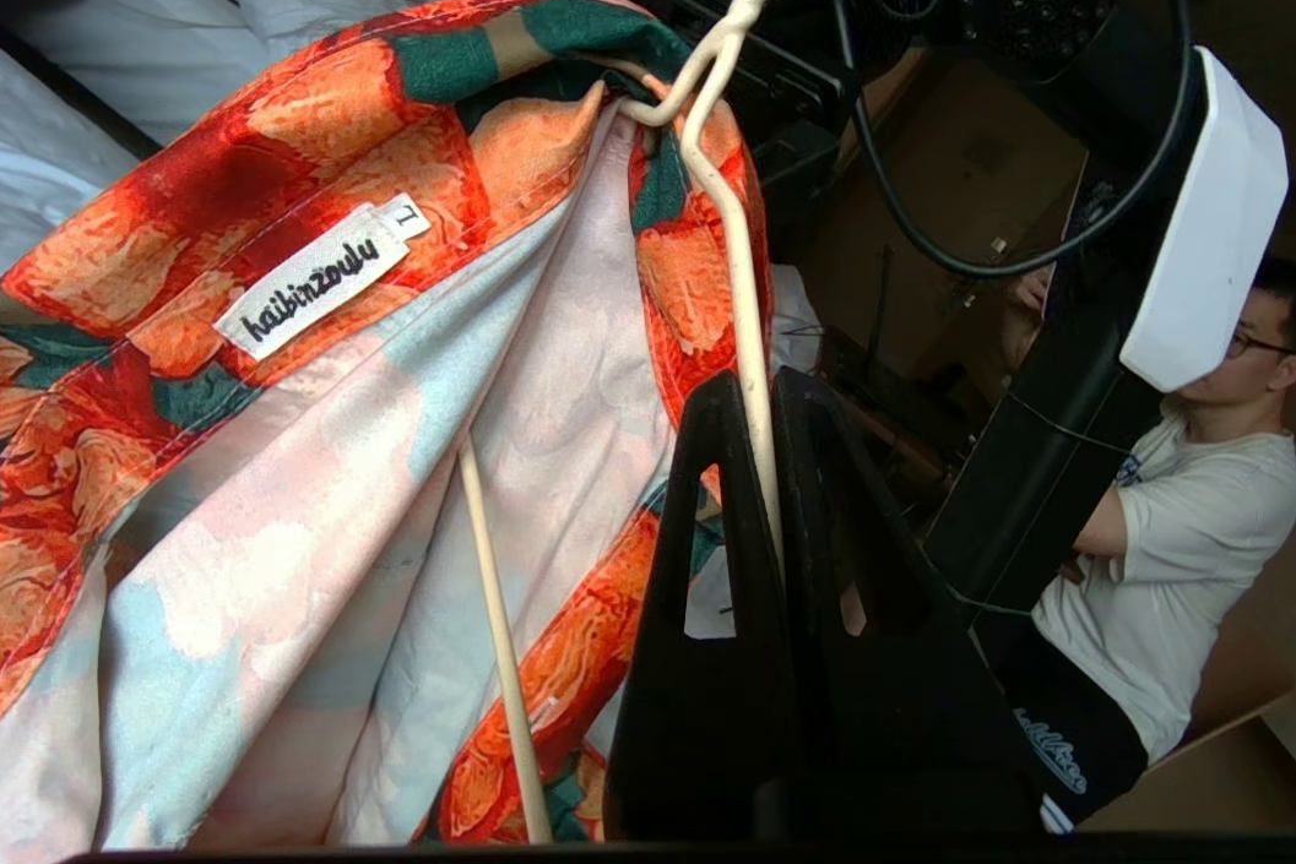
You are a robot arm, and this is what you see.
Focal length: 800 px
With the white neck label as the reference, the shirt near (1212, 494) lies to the right in the picture.
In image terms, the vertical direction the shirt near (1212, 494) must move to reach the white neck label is up.
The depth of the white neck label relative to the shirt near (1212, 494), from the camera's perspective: closer.
